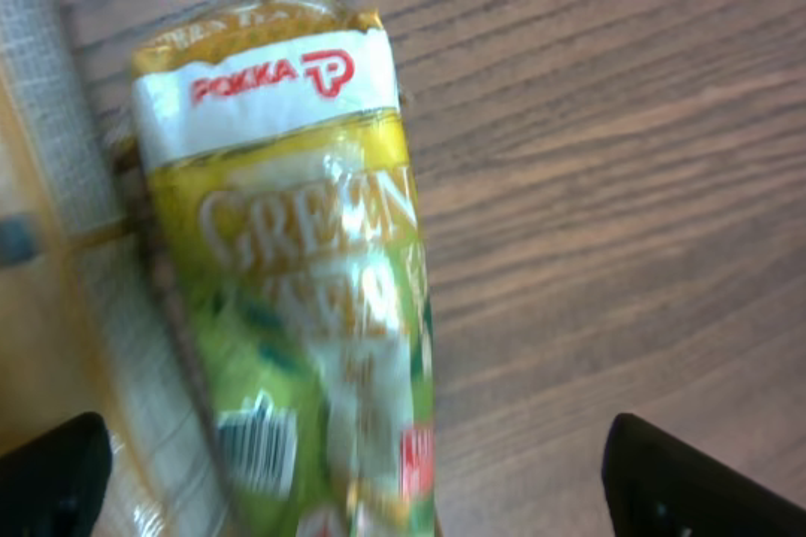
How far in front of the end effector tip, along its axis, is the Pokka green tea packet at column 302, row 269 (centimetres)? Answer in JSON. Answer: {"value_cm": 1.3}
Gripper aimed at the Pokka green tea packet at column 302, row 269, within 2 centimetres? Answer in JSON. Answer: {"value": false}
